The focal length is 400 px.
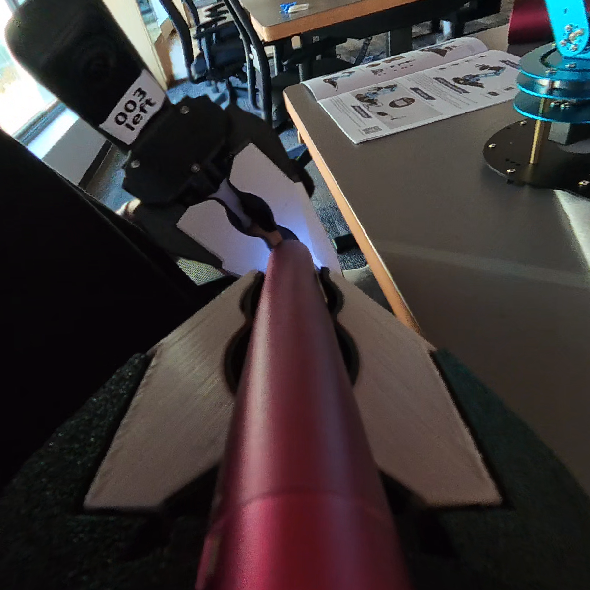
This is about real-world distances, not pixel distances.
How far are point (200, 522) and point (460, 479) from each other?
43 mm

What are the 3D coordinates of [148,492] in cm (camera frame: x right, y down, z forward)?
(-2.4, 3.2, 6.3)

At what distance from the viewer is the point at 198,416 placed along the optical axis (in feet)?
0.252

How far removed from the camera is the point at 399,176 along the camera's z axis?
40.4 centimetres

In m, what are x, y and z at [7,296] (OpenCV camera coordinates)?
(-0.140, 0.002, 0.196)

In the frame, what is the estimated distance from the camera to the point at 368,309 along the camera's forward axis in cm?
11.0

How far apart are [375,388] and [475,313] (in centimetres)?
19.0

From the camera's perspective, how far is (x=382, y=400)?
0.080 m

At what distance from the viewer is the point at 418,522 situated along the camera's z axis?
0.060m

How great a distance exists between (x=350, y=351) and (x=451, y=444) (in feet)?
0.103

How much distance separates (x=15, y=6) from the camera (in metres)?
3.010

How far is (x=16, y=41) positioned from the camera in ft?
0.536

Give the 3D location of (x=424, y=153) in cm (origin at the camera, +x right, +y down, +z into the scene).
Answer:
(14.0, -14.9, 42.8)

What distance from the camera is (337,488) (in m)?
0.046

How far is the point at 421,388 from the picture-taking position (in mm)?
83
